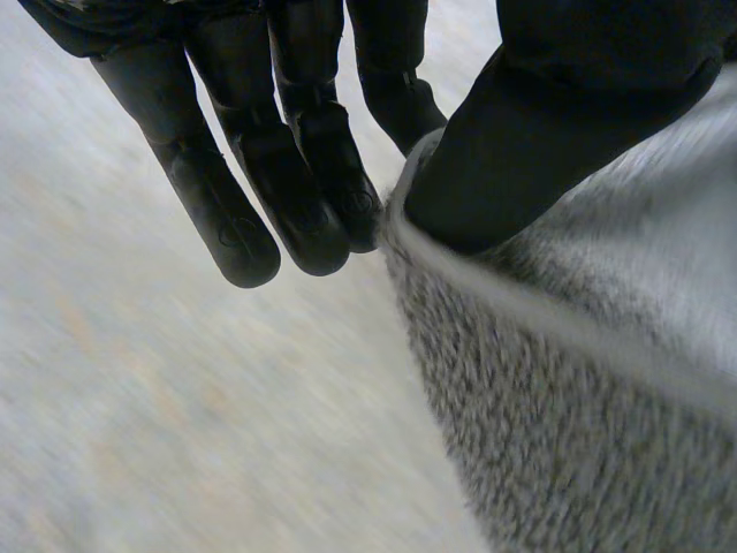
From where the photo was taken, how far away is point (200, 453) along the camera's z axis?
575mm

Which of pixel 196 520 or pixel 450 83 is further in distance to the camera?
pixel 450 83

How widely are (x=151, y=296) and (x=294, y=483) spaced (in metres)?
0.311

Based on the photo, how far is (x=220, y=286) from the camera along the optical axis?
0.618m

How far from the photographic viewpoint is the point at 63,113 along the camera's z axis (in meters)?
0.631

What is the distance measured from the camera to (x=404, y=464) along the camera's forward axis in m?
0.614

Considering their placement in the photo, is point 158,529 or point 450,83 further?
point 450,83

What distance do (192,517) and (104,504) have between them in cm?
10.7

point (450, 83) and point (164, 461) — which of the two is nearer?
point (164, 461)

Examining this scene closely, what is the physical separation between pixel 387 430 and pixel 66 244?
1.637 feet

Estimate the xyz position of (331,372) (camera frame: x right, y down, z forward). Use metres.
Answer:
(-0.053, 0.127, 0.621)

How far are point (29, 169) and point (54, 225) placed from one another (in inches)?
3.44

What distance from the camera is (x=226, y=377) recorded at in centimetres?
59.8

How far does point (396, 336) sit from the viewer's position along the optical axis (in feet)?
2.123

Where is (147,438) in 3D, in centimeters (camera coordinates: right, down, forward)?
(-28.1, 20.1, 56.9)

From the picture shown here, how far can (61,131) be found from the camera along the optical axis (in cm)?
62.6

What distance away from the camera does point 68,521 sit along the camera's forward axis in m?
0.538
